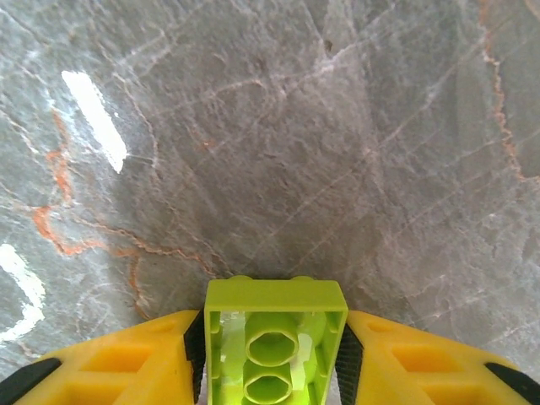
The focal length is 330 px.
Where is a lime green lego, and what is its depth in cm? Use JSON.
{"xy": [272, 331], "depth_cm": 7.7}
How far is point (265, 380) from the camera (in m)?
0.09
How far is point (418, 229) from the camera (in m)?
0.08
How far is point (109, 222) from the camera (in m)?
0.07
